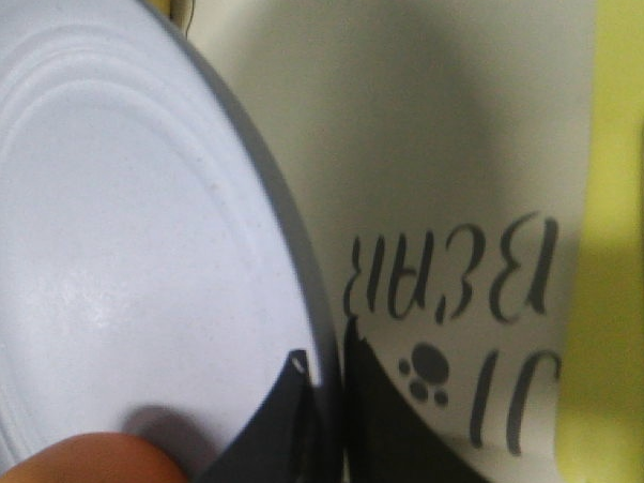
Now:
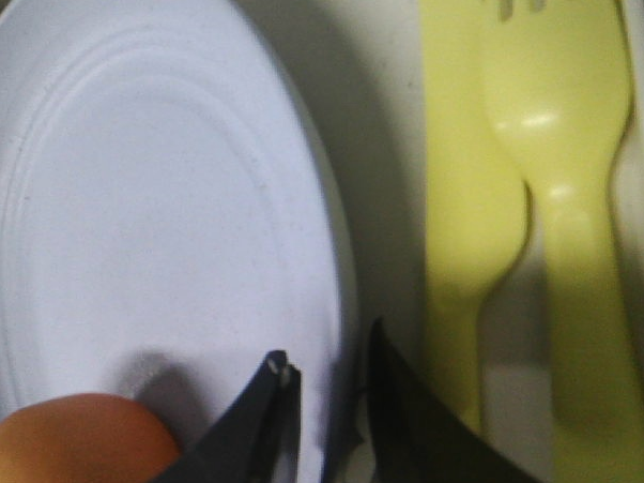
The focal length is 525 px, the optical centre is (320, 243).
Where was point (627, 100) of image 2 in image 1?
out of view
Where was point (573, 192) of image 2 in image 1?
out of view
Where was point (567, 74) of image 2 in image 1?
out of view
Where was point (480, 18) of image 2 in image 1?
out of view
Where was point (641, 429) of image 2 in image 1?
out of view
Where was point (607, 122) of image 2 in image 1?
out of view
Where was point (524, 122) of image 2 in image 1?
out of view
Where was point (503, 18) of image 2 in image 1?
out of view
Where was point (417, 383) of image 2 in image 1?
on the gripper
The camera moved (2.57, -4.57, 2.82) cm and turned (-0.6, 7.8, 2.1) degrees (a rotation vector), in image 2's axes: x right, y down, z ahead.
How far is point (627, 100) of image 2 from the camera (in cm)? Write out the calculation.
Same point in image 1: out of view, so can't triangulate
Depth by eye ≈ 9.3 cm
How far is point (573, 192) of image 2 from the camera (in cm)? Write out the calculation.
Same point in image 1: out of view, so can't triangulate
Depth by eye ≈ 10.0 cm
